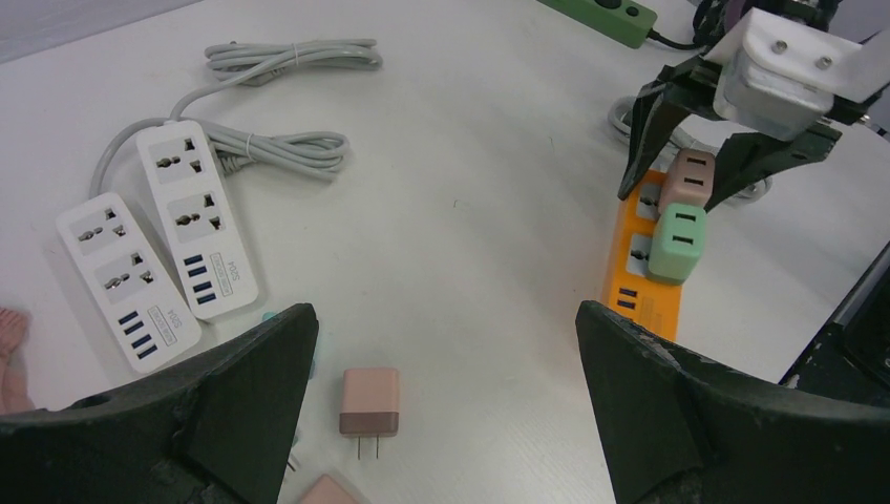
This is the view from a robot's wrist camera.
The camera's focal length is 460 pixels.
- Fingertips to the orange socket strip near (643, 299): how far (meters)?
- 0.221 meters.
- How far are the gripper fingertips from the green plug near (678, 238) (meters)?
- 0.207 meters.
